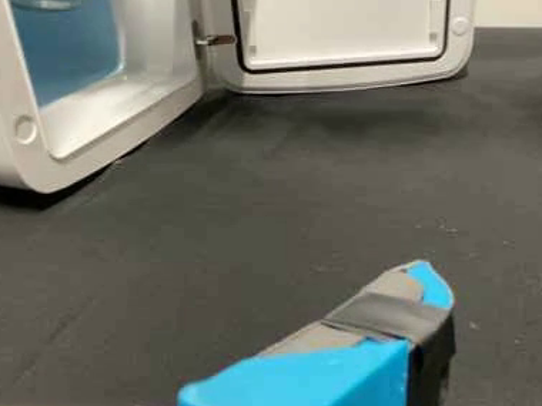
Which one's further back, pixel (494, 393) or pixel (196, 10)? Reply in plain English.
The more distant is pixel (196, 10).
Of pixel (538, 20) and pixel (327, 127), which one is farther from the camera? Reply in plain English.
I think pixel (538, 20).
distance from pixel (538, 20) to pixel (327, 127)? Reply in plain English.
Best guess: 15.0 inches.
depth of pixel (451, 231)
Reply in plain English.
15.3 inches.
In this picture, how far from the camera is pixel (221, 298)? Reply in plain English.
About 13.8 inches.
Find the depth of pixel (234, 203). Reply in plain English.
Its depth is about 17.6 inches.
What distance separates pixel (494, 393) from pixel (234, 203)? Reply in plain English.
roughly 9.1 inches
